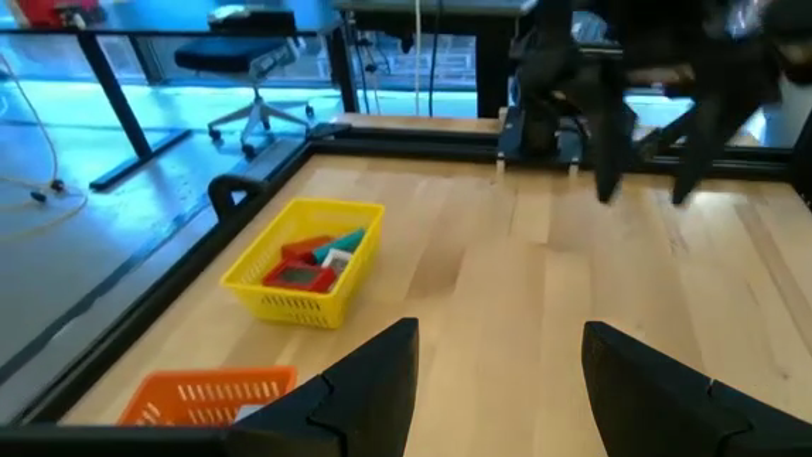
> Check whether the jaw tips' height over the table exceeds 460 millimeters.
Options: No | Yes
No
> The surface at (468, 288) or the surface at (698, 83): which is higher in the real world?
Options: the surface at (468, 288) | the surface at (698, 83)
the surface at (698, 83)
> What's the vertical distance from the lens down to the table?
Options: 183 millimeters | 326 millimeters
326 millimeters
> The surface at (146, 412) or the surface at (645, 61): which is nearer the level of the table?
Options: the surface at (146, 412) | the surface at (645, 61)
the surface at (146, 412)
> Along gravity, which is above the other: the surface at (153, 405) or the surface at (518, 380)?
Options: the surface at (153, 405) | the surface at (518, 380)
the surface at (153, 405)
